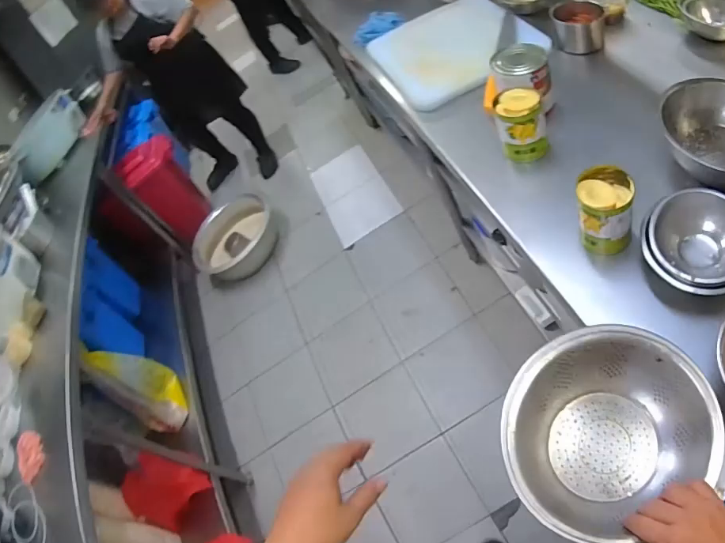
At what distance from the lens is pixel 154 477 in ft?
4.934

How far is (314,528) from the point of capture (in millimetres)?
414

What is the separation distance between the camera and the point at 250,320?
219.9cm

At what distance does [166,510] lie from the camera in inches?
59.99

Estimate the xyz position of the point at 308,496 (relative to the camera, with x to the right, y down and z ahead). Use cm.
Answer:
(-6.1, 20.9, 43.1)

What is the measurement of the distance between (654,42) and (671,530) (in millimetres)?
1062

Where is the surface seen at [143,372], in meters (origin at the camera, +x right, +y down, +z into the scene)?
(-0.845, 0.340, 1.683)

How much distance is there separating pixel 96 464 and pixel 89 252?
2.809 ft

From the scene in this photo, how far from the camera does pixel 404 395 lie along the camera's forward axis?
1662 mm

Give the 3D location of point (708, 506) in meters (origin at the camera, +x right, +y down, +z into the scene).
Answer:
(0.311, 0.220, 0.329)

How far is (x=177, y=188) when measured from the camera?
7.929ft

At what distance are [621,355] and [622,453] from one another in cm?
11.6

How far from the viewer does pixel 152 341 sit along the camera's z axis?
81.07 inches

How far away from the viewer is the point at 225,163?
2971 mm

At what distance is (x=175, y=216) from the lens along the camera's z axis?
8.020 feet
